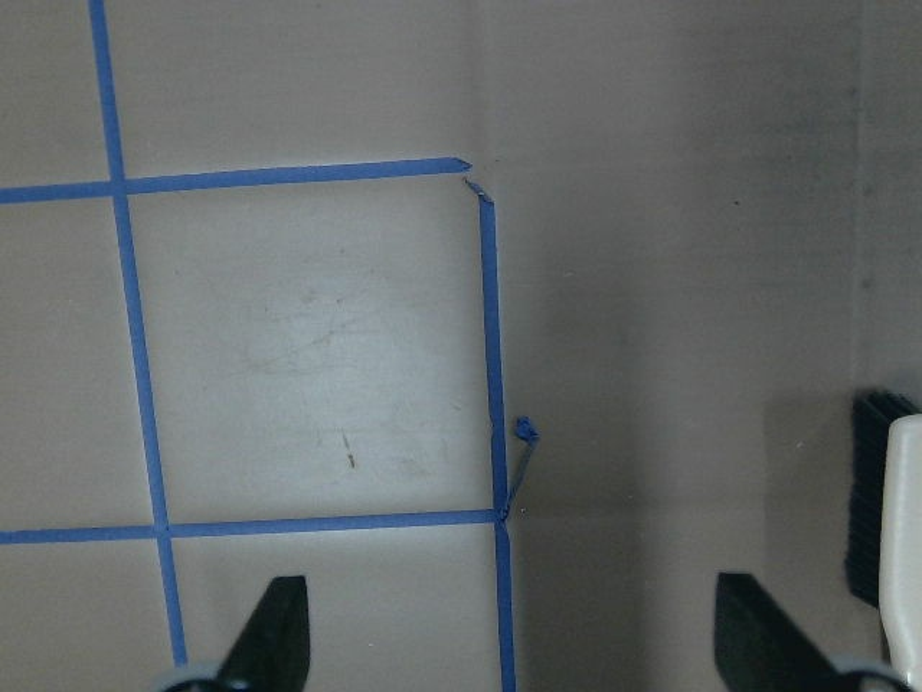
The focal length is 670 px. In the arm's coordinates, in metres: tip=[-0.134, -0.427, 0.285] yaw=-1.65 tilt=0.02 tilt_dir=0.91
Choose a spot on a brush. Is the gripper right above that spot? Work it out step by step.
Brush: pixel (886, 505)
Where the gripper would land: (493, 389)
Error right in the image ~ 0.235 m
Error up in the image ~ -0.067 m
Image right, in the arm's axes = (cos(yaw), sin(yaw)) = (cos(-1.65), sin(-1.65)) = (-0.079, -0.997)
Image up, in the arm's axes = (-sin(yaw), cos(yaw)) = (0.997, -0.079)
Move = error right * image right + error up * image up = 0.235 * (-0.079, -0.997) + (-0.067) * (0.997, -0.079) = (-0.085, -0.229) m
Goal = tip + move = (-0.134, -0.427) + (-0.085, -0.229) = (-0.219, -0.656) m
Length of the move = sqrt((-0.085)**2 + (-0.229)**2) = 0.244 m
Lined up (within 0.02 m)? 0.244 >= 0.02, so no
